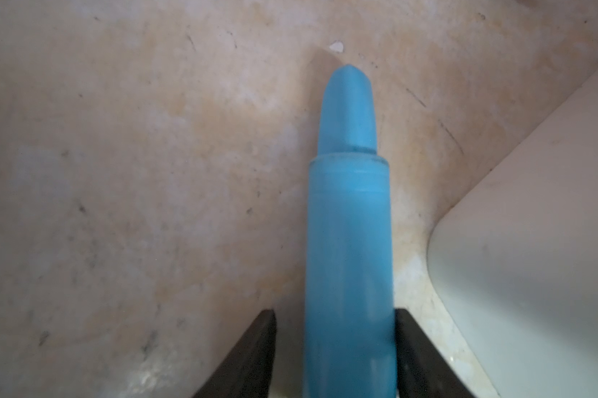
### What left-right and up-down translation of the end effector aligns it with the blue highlighter at (349,252), leaving depth alone?
1 cm right and 3 cm up in the gripper's frame.

